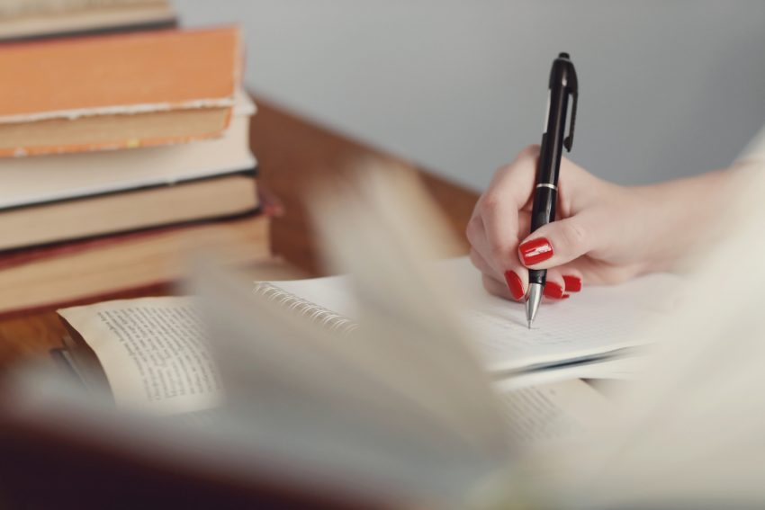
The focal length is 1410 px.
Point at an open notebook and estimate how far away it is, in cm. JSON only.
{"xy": [508, 322], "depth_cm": 67.4}
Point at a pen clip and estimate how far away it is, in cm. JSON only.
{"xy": [571, 121], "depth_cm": 76.6}
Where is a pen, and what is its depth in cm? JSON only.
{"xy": [550, 164], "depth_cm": 72.9}
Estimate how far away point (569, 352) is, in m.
0.626
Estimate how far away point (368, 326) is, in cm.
47.6
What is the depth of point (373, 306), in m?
0.487
